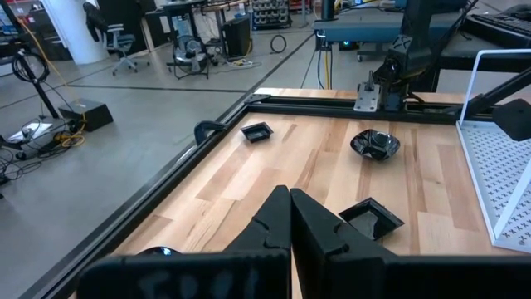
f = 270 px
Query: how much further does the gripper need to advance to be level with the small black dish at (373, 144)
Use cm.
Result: 38 centimeters.
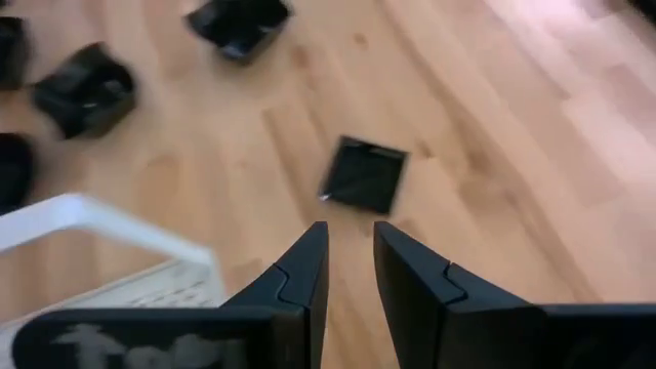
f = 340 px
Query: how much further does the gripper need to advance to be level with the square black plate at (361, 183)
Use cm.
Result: 17 centimeters.
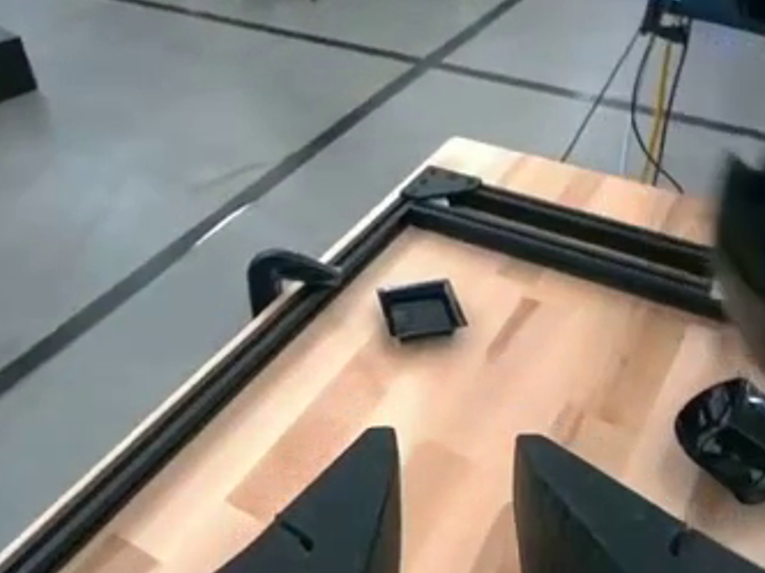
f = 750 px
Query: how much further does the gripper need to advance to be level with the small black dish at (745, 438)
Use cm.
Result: 34 centimeters.
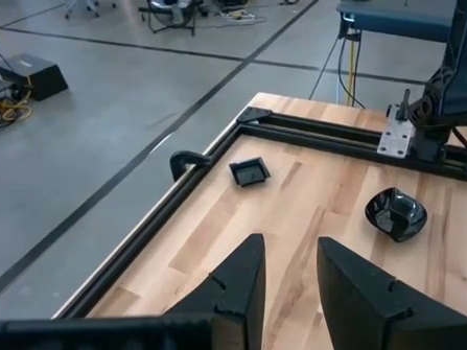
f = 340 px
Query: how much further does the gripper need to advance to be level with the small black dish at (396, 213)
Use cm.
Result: 36 centimeters.
